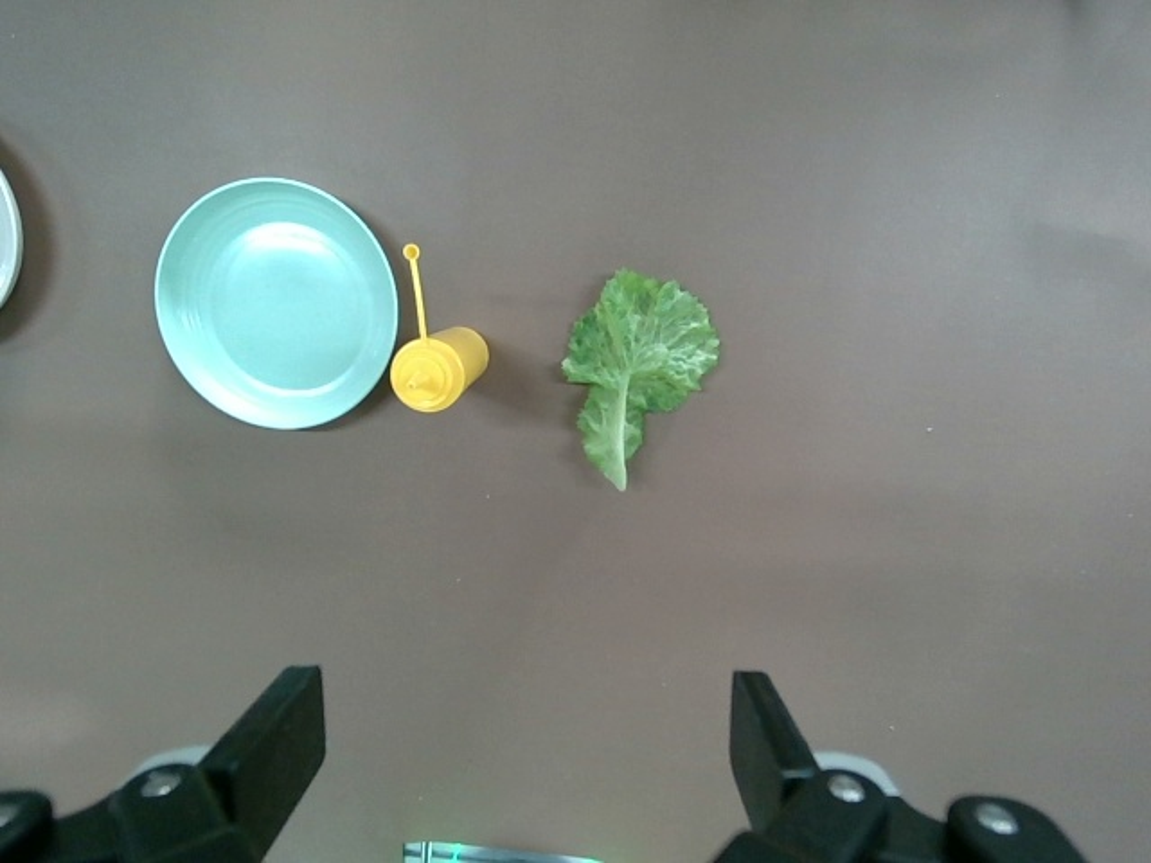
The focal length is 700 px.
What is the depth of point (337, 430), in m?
0.60
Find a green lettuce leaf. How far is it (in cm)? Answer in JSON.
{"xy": [644, 346], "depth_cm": 56.2}
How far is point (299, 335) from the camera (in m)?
0.58
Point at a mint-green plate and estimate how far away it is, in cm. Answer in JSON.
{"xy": [277, 310], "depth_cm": 57.6}
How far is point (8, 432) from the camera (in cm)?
61.1
